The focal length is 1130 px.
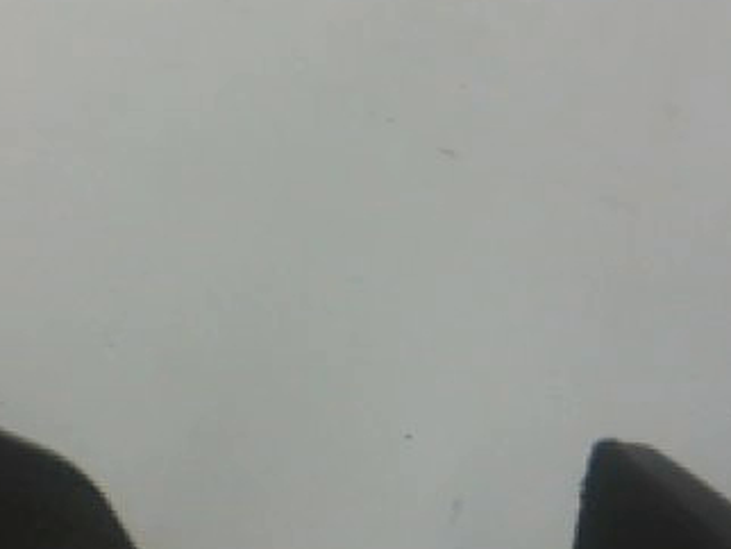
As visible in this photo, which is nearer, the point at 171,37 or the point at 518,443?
the point at 518,443

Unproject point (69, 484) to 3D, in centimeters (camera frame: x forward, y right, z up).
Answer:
(34.4, -9.1, -6.5)

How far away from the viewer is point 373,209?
0.37 metres

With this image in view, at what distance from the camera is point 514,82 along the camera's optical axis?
1.278ft

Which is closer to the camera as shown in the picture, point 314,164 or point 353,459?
point 353,459

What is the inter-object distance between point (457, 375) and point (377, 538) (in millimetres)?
55

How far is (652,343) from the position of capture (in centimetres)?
36.2

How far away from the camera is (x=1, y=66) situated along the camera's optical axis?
0.39 metres

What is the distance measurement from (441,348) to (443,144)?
70 mm

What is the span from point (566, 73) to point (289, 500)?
6.70 inches

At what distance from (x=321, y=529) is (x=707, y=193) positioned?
0.16m

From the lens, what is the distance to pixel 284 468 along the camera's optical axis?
0.35 meters

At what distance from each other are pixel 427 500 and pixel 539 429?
40 millimetres

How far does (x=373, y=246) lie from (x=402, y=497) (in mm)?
81

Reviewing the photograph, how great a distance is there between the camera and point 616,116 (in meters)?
0.39

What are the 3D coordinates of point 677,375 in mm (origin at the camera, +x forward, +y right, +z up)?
(358, 94, -30)

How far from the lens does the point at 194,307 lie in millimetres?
363

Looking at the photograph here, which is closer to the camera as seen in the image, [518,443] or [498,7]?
[518,443]

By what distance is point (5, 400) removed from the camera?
13.90 inches

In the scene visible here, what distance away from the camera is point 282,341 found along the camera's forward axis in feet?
1.18

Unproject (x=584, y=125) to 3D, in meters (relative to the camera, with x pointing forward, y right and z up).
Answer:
(0.385, 0.072, 0.050)
